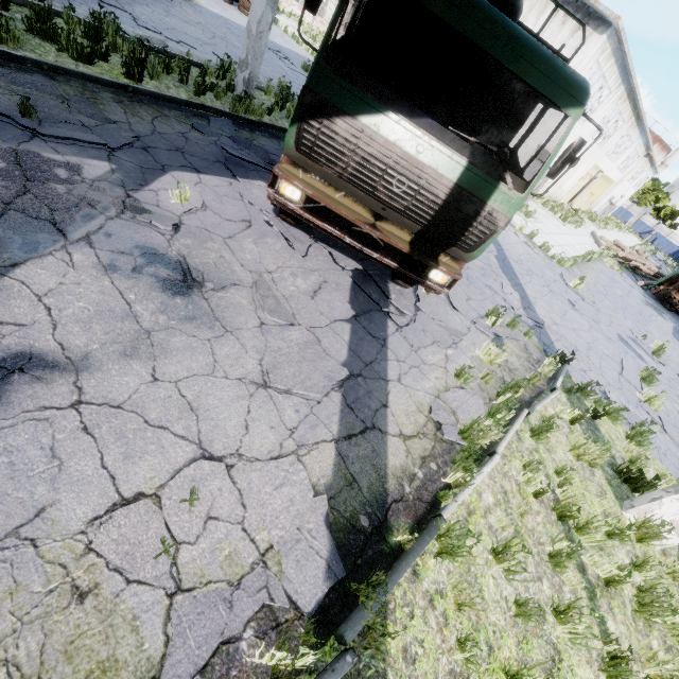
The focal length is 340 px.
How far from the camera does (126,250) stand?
401 cm

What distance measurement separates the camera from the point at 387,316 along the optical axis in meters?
5.71

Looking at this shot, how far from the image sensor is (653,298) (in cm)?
2131

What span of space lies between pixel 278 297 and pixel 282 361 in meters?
1.14

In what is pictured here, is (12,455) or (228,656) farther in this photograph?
(12,455)

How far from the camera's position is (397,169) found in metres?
3.97

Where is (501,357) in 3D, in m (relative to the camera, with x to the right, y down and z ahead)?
(2.89, 0.31, 6.06)

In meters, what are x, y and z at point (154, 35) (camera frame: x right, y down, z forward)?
(-5.25, -8.62, 9.63)

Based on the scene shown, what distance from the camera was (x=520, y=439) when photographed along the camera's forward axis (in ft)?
17.0

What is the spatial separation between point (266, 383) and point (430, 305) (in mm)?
4005

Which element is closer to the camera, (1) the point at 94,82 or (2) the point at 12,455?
(2) the point at 12,455

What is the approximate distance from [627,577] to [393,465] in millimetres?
3122

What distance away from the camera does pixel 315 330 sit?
183 inches

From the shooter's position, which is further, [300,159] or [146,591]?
[300,159]

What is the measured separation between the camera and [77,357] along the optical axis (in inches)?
117

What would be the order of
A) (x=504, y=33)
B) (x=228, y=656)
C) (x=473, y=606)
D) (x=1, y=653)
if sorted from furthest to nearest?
(x=504, y=33)
(x=473, y=606)
(x=228, y=656)
(x=1, y=653)

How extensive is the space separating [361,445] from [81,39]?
396 inches

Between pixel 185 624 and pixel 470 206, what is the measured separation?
187 inches

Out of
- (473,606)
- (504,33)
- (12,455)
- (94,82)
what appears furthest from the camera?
(94,82)

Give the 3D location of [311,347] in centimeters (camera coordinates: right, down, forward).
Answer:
(-36, 10, 437)

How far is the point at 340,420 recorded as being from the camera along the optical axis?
12.6ft

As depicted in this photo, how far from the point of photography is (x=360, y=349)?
482 centimetres

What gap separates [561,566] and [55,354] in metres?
5.66
